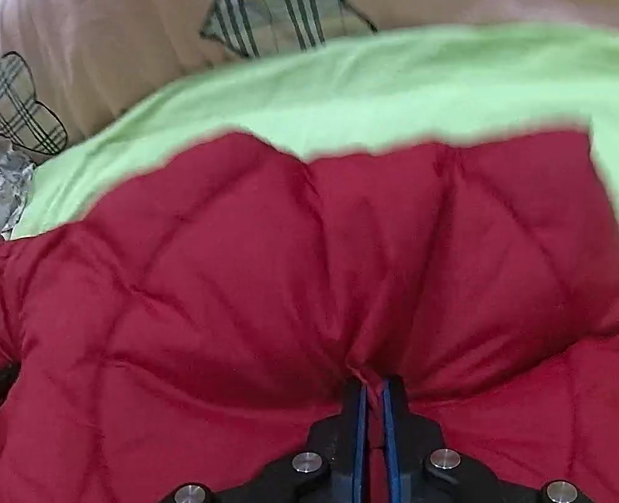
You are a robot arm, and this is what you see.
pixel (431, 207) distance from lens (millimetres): 110
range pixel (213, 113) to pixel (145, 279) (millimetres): 267
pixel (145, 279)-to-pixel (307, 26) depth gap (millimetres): 177
